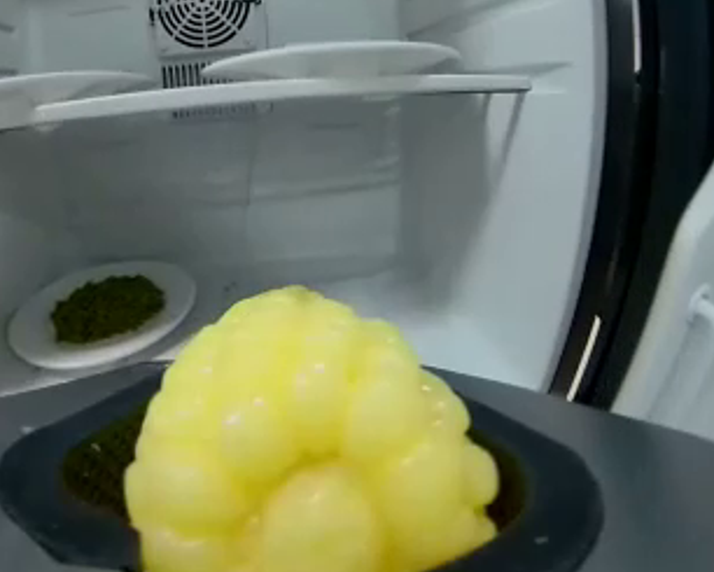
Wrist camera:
What distance is the spot at pixel <554, 300> from the camera at? Use a full sentence.
The distance between the lens and the spot at pixel <554, 300> is 17.4 centimetres.
Tell me if the spot at pixel <61, 113> is beyond 6.9 centimetres from the camera. Answer yes or no.
yes
Measure the spot at pixel <486, 36> to the spot at pixel <554, 300>, straight line. Use a full sentence.
The distance separating the spot at pixel <486, 36> and the spot at pixel <554, 300> is roughly 14.7 centimetres.
I'd like the distance from the camera to the spot at pixel <486, 36>. Use a full sentence.
In this image, the depth of the spot at pixel <486, 36> is roughly 16.6 centimetres.
Using depth, how far is the spot at pixel <507, 318> from the spot at pixel <430, 288>? Use a full sentence.
A straight line from the spot at pixel <507, 318> to the spot at pixel <430, 288> would be 8.7 centimetres long.
